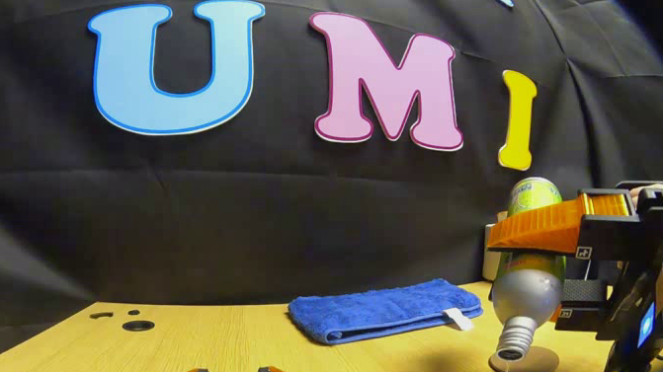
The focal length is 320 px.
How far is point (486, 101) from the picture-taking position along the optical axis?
2.403 ft

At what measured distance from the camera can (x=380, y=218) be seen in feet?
2.15

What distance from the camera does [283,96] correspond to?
55.8 cm

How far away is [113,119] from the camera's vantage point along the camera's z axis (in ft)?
1.44

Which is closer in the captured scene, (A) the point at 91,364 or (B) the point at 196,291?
(A) the point at 91,364

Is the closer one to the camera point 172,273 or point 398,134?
point 172,273

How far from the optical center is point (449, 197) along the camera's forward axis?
71.8 centimetres

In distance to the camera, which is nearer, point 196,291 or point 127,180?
point 127,180

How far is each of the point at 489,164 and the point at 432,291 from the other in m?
0.40

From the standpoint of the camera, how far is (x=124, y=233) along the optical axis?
0.47m

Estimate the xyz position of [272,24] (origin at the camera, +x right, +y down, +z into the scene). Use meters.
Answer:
(-0.086, -0.362, 0.541)

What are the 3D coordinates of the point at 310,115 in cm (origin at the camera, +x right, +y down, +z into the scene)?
(-3.3, -14.8, 58.1)

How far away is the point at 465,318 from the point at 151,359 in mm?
488

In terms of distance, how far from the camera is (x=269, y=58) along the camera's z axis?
543 millimetres

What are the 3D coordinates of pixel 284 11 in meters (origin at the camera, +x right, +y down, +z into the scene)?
(-0.061, -0.403, 0.549)

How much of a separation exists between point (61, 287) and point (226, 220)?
0.38 m

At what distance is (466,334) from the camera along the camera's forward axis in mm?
416

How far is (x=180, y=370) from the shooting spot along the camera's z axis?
0.894 ft

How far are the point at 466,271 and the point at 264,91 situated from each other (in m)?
0.69

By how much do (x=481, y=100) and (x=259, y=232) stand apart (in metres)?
0.66

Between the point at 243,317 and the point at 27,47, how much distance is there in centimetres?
75.2
